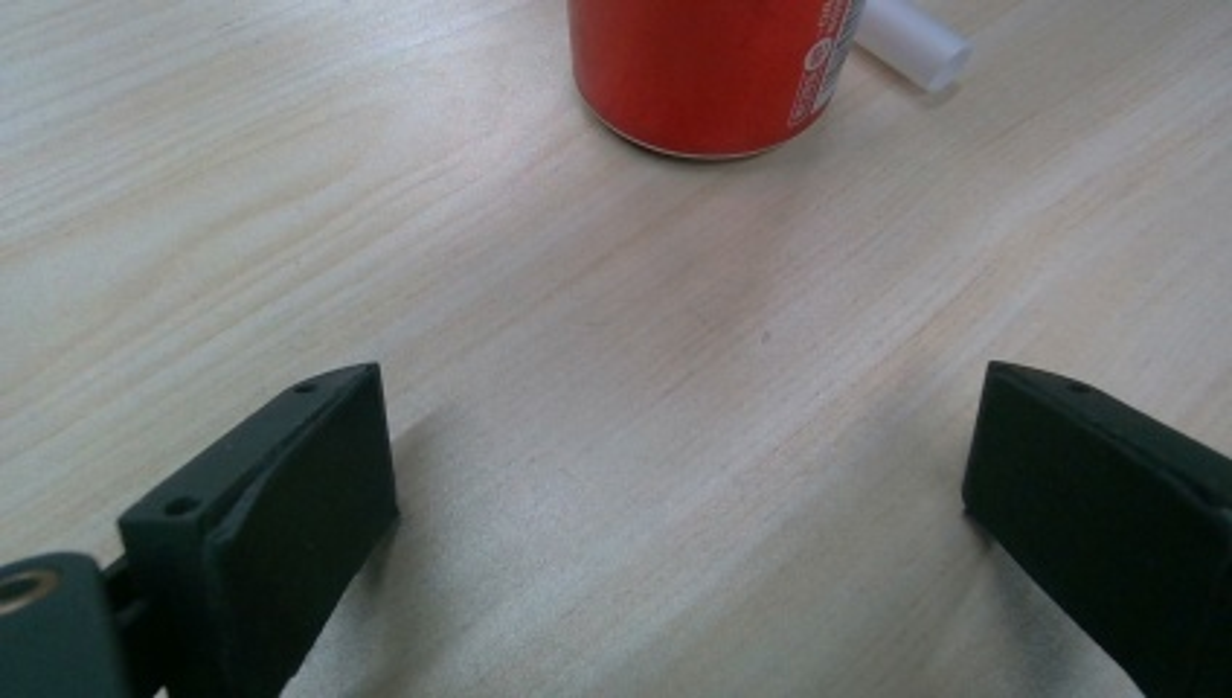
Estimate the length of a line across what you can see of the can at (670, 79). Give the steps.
Physical size ≈ 5.1 cm
Endpoints: (576, 79), (835, 79)
Apparent size = 835 − 576 = 259 px
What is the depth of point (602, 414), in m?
0.106
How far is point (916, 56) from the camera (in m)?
0.136
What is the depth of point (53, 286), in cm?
11.7
